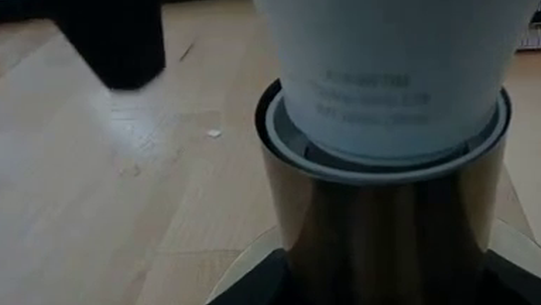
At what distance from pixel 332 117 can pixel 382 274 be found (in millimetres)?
27

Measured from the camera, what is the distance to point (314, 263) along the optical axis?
78 mm

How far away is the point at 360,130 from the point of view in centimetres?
6.3

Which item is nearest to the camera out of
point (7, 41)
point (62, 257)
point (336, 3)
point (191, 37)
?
point (336, 3)

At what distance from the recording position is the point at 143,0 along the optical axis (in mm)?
70

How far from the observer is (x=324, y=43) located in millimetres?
57

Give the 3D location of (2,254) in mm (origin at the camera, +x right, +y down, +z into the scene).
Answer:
(-100, 39, 186)

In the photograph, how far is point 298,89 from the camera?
0.219 feet

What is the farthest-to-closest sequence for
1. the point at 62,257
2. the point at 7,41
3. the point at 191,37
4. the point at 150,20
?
the point at 7,41
the point at 191,37
the point at 62,257
the point at 150,20

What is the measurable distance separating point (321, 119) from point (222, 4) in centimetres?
32.6

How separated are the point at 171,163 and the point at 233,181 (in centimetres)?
3.6

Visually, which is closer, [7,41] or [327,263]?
[327,263]

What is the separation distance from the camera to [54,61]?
34.0cm

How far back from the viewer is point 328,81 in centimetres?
6.1

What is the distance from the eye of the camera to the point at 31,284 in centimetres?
17.0

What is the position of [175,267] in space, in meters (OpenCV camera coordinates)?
(-0.032, 0.040, 0.162)

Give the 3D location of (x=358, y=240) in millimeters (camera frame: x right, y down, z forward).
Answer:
(13, 14, 69)

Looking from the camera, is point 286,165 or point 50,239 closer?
point 286,165

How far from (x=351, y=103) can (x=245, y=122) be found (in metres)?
0.17

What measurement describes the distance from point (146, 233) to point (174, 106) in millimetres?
95

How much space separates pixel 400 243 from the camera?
6.7 centimetres

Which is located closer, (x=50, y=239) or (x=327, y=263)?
(x=327, y=263)
